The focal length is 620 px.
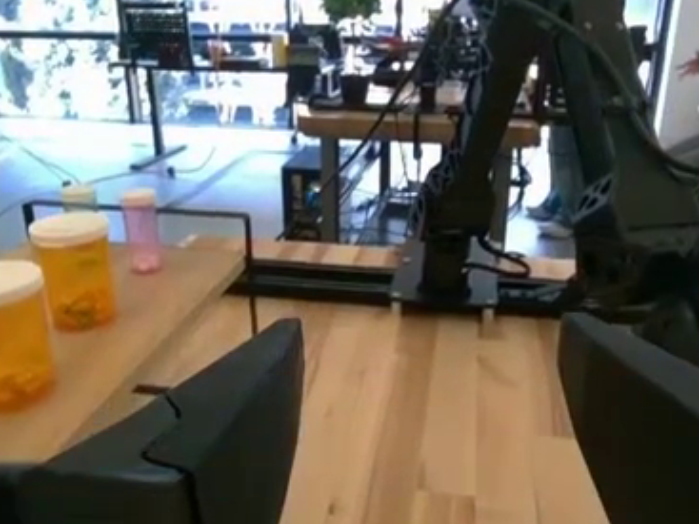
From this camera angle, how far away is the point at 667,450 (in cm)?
7.3

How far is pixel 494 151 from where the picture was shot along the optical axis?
614mm

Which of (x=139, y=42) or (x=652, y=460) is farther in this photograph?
(x=139, y=42)

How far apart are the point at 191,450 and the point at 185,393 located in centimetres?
1.4

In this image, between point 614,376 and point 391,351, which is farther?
point 391,351

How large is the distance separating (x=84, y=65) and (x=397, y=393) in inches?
179.05

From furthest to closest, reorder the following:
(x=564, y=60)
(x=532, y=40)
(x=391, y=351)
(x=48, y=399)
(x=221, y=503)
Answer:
(x=391, y=351), (x=532, y=40), (x=564, y=60), (x=48, y=399), (x=221, y=503)

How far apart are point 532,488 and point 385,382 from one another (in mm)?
180

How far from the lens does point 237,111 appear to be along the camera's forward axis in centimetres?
434.3

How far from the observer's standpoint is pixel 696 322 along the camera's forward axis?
0.305 metres

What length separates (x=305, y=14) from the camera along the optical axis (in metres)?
4.099

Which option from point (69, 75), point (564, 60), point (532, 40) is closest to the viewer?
point (564, 60)

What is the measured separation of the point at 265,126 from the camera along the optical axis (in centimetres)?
435.7

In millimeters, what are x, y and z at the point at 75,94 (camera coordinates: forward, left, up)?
(4504, 1995, 1223)

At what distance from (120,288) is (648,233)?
358 millimetres

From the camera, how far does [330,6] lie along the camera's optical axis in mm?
2222

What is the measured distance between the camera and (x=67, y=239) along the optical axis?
0.374m

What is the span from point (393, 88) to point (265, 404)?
2143 millimetres

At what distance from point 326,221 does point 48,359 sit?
1921mm

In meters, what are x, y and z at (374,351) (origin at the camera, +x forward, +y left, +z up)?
(0.661, -0.027, -0.095)

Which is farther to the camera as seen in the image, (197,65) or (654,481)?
(197,65)

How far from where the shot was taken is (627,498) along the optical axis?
8.3 centimetres

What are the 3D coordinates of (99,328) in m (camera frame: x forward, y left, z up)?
(0.402, 0.159, -0.042)
